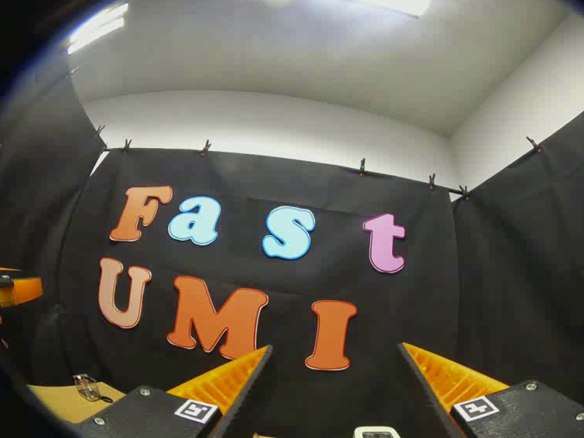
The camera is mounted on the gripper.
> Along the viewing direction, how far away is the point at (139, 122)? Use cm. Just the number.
154.7
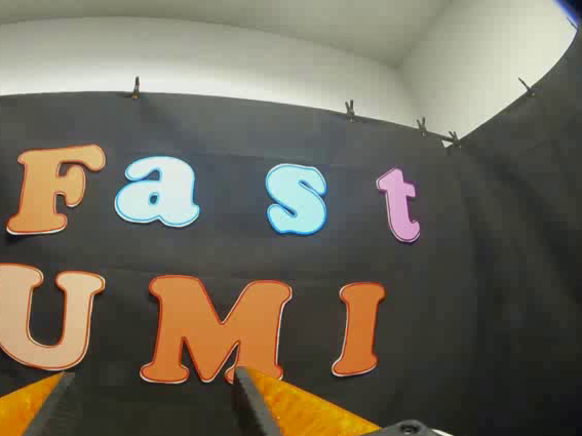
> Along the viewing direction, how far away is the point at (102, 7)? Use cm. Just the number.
137.6
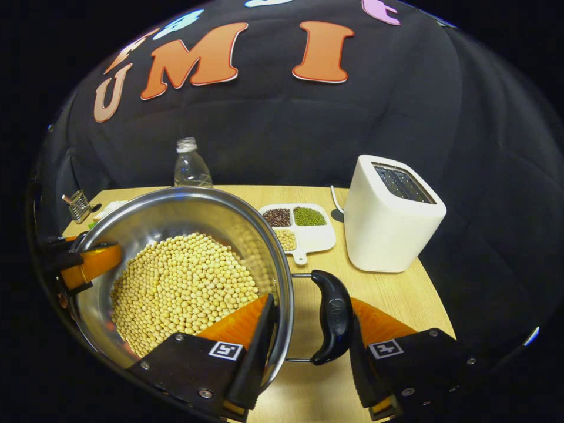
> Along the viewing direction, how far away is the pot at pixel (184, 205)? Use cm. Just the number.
19.9
